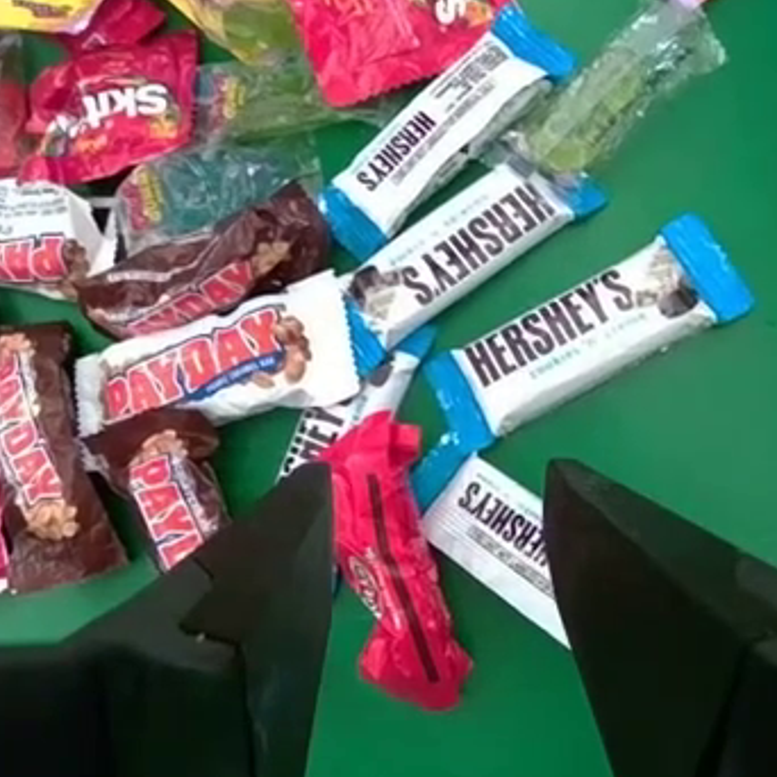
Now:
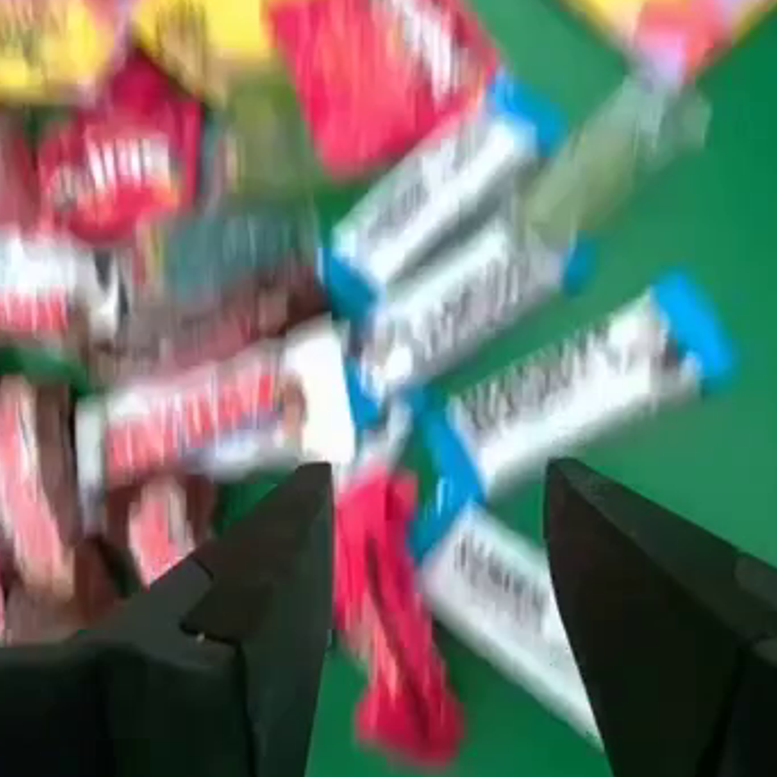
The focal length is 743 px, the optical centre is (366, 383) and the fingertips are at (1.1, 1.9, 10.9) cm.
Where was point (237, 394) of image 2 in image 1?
[237, 340]
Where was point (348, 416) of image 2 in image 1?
[351, 361]
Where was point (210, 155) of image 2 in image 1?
[207, 95]
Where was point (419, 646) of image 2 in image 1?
[424, 595]
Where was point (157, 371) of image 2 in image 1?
[156, 318]
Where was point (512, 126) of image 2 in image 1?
[522, 56]
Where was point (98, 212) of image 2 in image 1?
[94, 157]
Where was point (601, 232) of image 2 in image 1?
[611, 169]
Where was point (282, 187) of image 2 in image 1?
[283, 126]
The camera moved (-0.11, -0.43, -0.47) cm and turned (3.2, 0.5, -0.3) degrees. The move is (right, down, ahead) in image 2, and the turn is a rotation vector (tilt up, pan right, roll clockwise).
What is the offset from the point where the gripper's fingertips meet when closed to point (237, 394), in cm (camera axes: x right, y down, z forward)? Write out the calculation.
Match in image 1: (237, 340)
Lens distortion: small
With the camera's turn undone = (237, 340) rotated by (-3.2, -0.5, 0.3) degrees = (231, 381)
Disparity in y = 381 - 394 = -13 px
Pixels from centre = 381 - 383 = -2 px
Depth = (focal length * move down - pixels from centre * move ahead) / disparity = (743 * (-0.43) - (-2) * (-0.47)) / (-13) = (-319.49 - 0.94) / (-13) = -320.43 / (-13) = 24.6 cm
Right of the camera = (x - centre x) * depth / focal length = (237 - 366) * 24.6 / 743 = -4.3 cm
Down from the camera = (y - centre y) * depth / focal length = (394 - 383) * 24.6 / 743 = 0.4 cm
From the fingertips = (right, down, depth) - fingertips = (-4.3, 0.4, 24.6) - (1.1, 1.9, 10.9) = (-5.4, -1.5, 13.7) cm
Between the fingers? no
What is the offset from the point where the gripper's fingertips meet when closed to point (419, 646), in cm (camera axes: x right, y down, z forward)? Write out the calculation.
Match in image 1: (424, 595)
Lens distortion: small
With the camera's turn undone = (424, 595) rotated by (-3.2, -0.5, 0.3) degrees = (417, 641)
Disparity in y = 641 - 646 = -5 px, too small to triangulate
Depth ~ 20.7 cm
Right of the camera = (x - centre x) * depth / focal length = (419 - 366) * 20.7 / 743 = 1.5 cm
Down from the camera = (y - centre y) * depth / focal length = (646 - 383) * 20.7 / 743 = 7.3 cm
From the fingertips = (right, down, depth) - fingertips = (1.5, 7.3, 20.7) - (1.1, 1.9, 10.9) = (0.4, 5.4, 9.8) cm
Between the fingers? no
